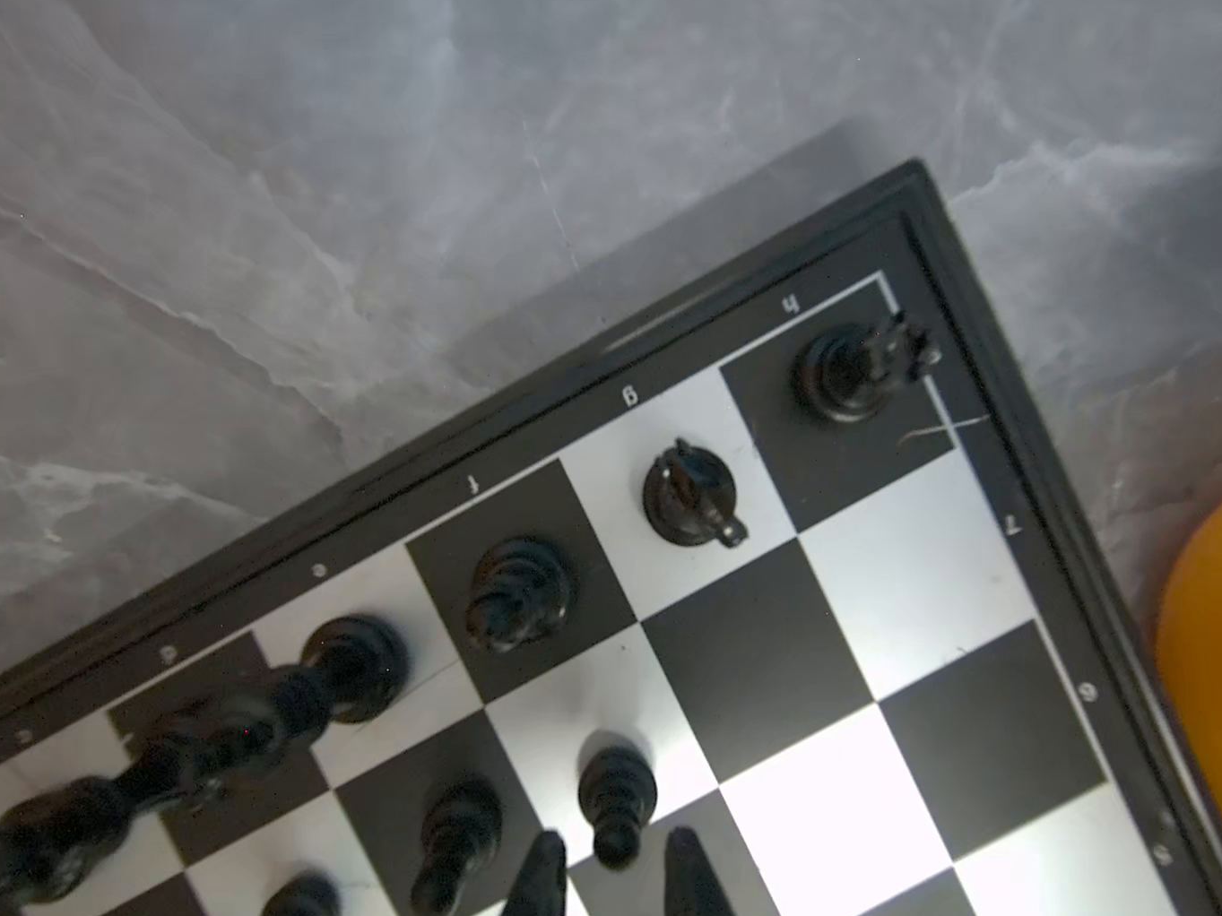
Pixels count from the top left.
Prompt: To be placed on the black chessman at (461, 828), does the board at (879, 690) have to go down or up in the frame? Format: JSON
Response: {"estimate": "down"}

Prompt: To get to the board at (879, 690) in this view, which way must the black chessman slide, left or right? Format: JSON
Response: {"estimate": "right"}

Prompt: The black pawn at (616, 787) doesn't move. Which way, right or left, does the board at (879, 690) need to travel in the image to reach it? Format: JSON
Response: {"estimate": "left"}

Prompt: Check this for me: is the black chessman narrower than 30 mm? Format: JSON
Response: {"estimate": true}

